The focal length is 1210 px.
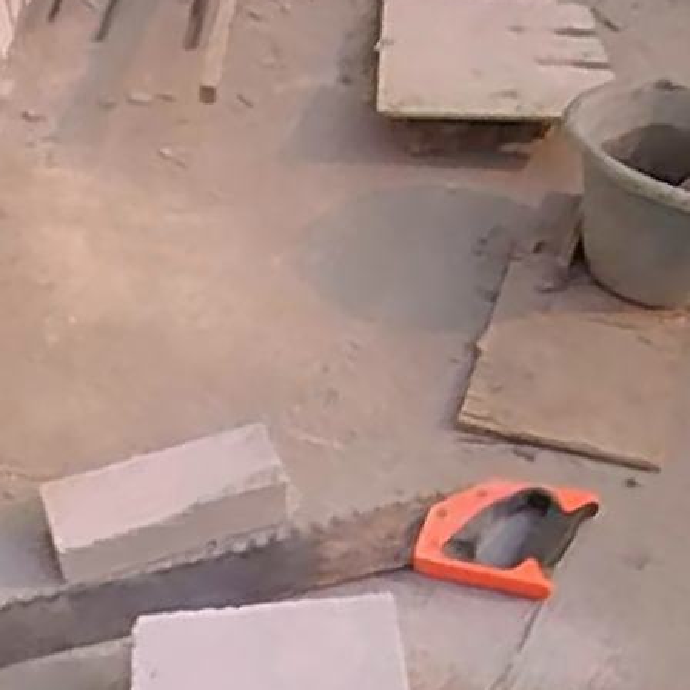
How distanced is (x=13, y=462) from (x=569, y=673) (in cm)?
54.9

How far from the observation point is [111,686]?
3.165 feet

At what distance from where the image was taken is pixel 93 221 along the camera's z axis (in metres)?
1.397

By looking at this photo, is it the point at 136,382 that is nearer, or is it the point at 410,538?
the point at 410,538

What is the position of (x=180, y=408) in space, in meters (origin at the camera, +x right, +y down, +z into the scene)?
(-0.160, 0.064, 1.213)

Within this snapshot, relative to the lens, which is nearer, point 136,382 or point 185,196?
point 136,382

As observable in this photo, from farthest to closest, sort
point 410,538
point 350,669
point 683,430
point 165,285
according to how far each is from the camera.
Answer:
point 165,285
point 683,430
point 410,538
point 350,669

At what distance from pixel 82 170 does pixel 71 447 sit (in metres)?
0.446

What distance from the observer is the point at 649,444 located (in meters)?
1.160

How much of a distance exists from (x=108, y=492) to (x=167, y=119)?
669 millimetres

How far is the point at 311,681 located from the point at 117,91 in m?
0.971

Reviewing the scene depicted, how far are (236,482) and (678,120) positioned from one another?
2.211 feet

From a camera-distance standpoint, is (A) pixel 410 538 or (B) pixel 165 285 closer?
(A) pixel 410 538

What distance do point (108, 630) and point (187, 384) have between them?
301 millimetres

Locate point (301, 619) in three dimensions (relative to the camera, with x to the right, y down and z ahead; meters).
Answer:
(-0.033, 0.213, 0.933)

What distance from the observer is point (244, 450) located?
1087mm

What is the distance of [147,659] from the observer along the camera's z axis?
900 mm

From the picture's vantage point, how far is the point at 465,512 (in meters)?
1.077

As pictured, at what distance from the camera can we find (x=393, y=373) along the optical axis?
1.243 meters

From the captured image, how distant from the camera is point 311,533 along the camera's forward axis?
3.544 feet

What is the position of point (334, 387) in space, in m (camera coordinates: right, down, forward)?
(-0.009, 0.044, 1.231)

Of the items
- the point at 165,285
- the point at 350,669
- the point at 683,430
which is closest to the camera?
the point at 350,669

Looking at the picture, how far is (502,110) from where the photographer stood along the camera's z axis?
150.3cm
